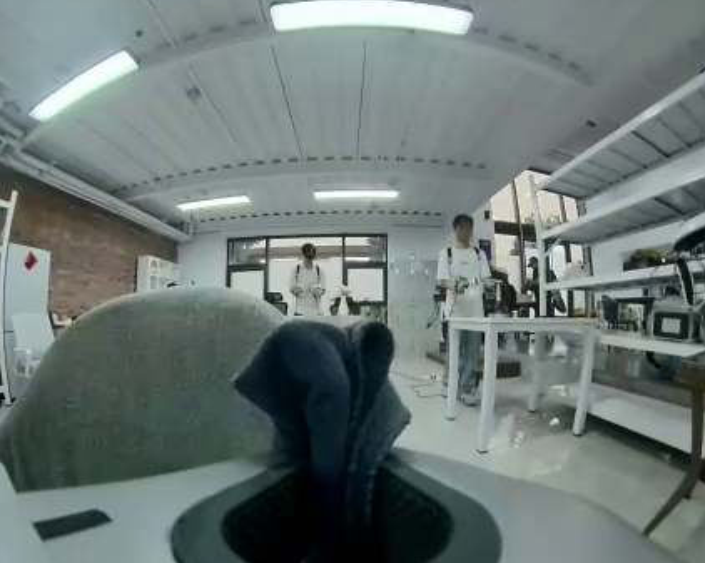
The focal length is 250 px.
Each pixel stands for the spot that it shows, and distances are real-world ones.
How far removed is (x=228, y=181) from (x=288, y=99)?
5.162ft

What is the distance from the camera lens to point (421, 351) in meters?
4.664

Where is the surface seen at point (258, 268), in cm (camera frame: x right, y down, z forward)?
(-193.3, -30.8, 501.9)

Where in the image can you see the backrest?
(127, 385)

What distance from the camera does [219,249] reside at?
4.902 meters

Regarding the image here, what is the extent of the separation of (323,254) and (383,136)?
8.947ft

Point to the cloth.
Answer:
(324, 418)

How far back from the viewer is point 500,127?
8.330 ft

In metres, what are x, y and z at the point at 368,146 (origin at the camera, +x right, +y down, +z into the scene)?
(0.209, -1.744, 3.125)

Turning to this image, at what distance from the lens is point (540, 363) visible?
1.716 metres

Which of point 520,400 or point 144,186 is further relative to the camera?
point 144,186

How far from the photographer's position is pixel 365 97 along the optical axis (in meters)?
2.311

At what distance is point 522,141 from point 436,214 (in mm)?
2623

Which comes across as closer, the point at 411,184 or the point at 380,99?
the point at 380,99

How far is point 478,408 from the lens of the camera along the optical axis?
1840mm

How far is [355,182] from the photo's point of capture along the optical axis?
159.31 inches

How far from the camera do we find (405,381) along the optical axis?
2825mm

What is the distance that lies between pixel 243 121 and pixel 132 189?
7.972 feet
